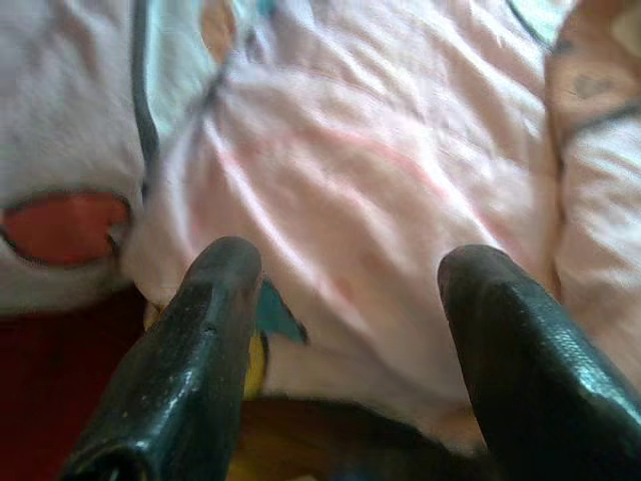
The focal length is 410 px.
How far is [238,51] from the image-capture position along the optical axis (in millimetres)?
260

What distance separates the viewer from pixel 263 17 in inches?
11.10

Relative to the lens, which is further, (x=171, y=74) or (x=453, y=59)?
(x=453, y=59)

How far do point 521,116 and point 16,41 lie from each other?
0.910 ft

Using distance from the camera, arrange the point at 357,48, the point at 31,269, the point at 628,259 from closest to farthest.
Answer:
the point at 628,259 < the point at 31,269 < the point at 357,48

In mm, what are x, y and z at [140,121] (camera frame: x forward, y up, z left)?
(211, 62, 94)

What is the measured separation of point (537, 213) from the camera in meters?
0.223

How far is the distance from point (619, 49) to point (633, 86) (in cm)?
3.4

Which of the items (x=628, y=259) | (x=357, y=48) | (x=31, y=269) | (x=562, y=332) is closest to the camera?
(x=562, y=332)

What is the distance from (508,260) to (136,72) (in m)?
0.203

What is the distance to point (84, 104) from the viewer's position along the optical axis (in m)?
0.197

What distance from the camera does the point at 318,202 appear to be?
22.4 cm

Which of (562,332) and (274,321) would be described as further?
(274,321)

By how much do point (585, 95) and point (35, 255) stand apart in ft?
1.077

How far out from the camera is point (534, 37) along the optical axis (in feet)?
0.979

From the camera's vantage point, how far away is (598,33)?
26.5 centimetres

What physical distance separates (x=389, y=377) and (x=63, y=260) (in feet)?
0.654

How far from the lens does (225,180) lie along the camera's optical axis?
22.7 centimetres

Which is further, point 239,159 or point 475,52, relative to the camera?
point 475,52

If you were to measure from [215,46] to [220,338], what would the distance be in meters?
0.222

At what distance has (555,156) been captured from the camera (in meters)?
0.238

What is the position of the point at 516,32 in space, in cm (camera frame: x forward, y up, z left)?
(29.7, 15.3, -14.5)

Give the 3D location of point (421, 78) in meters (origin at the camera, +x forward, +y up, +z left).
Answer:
(0.264, 0.105, -0.066)
